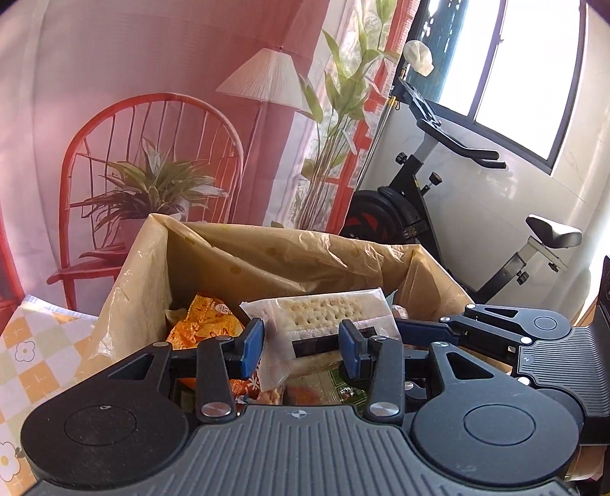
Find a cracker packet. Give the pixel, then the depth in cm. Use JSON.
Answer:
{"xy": [328, 318], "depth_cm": 16.0}

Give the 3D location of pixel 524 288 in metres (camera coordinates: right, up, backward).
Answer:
(1.023, -0.134, -0.996)

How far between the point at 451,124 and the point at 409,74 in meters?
0.437

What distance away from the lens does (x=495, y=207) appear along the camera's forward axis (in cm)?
104.3

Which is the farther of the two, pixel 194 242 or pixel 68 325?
pixel 68 325

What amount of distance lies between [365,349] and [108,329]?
0.408 feet

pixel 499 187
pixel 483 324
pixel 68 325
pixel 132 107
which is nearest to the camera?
pixel 483 324

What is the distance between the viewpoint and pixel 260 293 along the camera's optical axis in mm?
293

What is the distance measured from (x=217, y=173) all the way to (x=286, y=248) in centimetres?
38.6

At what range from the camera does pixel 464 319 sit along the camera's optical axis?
0.168 m

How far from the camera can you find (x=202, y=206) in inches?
23.98

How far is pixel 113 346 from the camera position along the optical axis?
114mm

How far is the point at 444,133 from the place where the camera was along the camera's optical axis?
0.781 meters

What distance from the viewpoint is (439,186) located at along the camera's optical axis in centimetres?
125.3

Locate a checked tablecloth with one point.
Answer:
(22,355)

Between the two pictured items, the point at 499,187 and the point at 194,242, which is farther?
the point at 499,187

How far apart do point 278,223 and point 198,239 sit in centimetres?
59.2

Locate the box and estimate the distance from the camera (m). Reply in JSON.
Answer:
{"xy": [263, 263], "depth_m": 0.285}

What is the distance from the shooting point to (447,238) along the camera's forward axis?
125.6cm

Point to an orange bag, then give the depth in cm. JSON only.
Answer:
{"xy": [206, 322], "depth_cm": 24.3}

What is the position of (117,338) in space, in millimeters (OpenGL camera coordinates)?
(-93, -41, -121)
